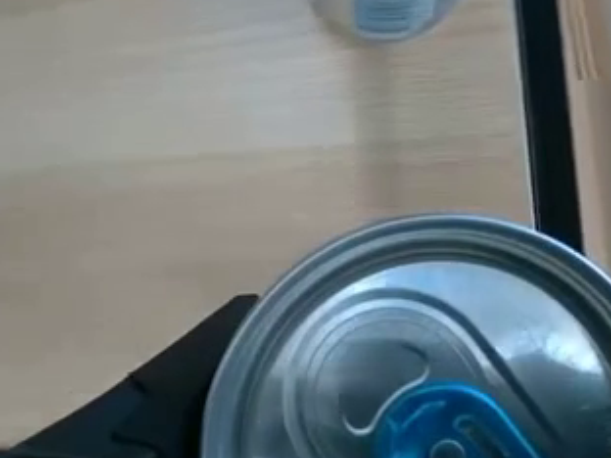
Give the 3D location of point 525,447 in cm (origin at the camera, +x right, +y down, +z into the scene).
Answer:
(2.4, 2.4, 6.8)

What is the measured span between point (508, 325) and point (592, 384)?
1.1cm

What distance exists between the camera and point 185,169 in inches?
8.27

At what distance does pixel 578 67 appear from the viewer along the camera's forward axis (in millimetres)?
339

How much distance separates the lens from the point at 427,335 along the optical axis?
0.072 meters

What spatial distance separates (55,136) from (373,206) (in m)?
0.107

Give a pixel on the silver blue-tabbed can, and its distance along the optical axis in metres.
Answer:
[437,398], 0.069 metres

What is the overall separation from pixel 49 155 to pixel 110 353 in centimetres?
6.7

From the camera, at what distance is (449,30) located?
20.2cm

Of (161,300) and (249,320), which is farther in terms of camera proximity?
(161,300)

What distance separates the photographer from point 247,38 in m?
0.209

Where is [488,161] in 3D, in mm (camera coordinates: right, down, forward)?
(59, -22, 199)

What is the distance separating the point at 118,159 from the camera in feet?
0.697

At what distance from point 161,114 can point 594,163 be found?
0.792ft

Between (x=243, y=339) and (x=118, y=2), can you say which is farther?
(x=118, y=2)

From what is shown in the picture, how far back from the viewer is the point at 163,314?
20.9 centimetres

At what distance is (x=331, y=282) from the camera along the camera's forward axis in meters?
0.074
